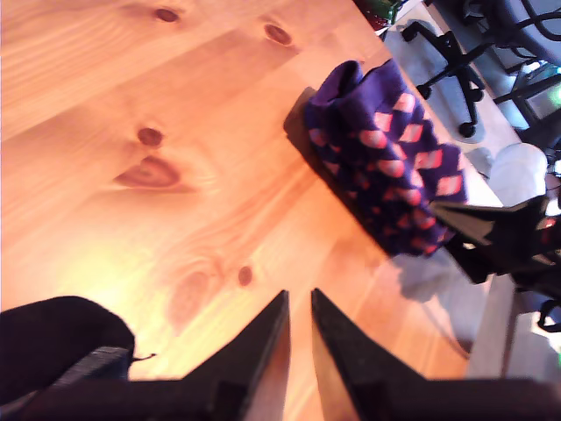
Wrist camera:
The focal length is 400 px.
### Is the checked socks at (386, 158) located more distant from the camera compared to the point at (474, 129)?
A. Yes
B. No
B. No

